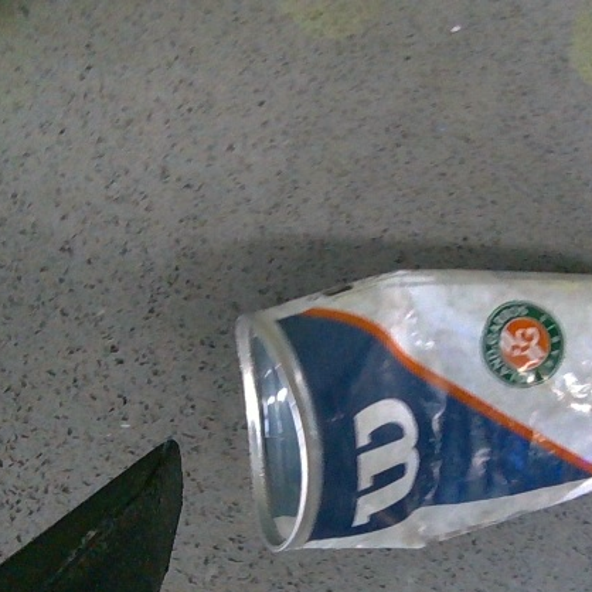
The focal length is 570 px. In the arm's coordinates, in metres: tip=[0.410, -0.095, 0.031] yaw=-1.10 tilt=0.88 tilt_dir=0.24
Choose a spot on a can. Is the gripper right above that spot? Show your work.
Can: at (428, 407)
Where the gripper would land: (324, 491)
Error right in the picture ≈ 0.031 m
Error up in the picture ≈ 0.027 m
Picture right, in the arm's axes = (cos(yaw), sin(yaw)) = (cos(-1.10), sin(-1.10)) = (0.454, -0.891)
Picture up, in the arm's axes = (-sin(yaw), cos(yaw)) = (0.891, 0.454)
Move = error right × picture right + error up × picture up = 0.031 × (0.454, -0.891) + 0.027 × (0.891, 0.454) = (0.038, -0.015) m
Goal = tip + move = (0.410, -0.095) + (0.038, -0.015) = (0.448, -0.110) m
Length of the move = √(0.038² + (-0.015)²) = 0.041 m
Lined up (within 0.02 m)? 0.041 ≥ 0.02, so no
